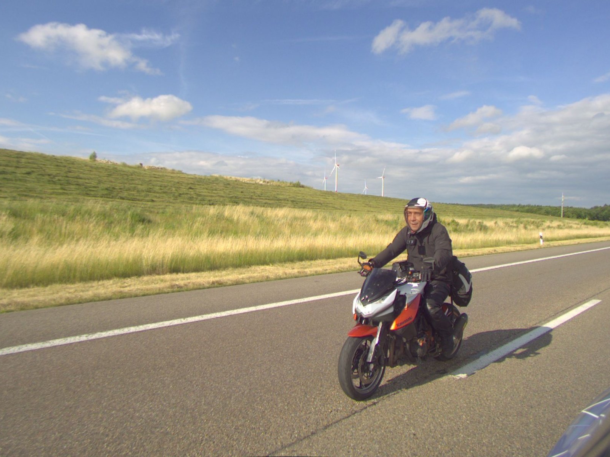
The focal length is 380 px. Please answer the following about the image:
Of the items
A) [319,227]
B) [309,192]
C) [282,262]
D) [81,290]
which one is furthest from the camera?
[309,192]

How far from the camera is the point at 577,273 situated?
471 inches

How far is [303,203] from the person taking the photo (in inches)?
2251

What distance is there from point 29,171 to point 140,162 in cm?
3664

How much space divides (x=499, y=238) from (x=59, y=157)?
6699cm

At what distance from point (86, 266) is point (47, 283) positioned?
1.14 metres

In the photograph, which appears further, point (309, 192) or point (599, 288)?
point (309, 192)

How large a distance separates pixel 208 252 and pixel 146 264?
2344 mm

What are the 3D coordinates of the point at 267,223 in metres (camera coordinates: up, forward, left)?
(0.37, 28.99, 2.93)

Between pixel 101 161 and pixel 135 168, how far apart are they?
8.38 meters

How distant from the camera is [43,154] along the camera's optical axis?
2370 inches

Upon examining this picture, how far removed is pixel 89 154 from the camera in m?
73.6

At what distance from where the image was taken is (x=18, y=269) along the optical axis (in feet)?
31.8

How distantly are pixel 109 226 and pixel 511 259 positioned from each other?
72.1 ft

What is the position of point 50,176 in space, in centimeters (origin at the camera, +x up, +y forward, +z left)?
(515, 3817, 2643)

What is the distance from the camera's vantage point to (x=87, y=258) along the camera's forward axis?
1110cm

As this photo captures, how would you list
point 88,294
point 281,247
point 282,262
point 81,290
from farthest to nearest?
1. point 281,247
2. point 282,262
3. point 81,290
4. point 88,294

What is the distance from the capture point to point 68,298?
7.59 m

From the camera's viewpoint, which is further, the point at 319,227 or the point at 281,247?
the point at 319,227

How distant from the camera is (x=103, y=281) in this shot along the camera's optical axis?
10158 mm

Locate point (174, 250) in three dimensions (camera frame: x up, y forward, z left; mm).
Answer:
(-724, 13013, 4547)

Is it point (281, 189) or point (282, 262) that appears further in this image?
point (281, 189)

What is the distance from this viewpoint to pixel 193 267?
41.0ft
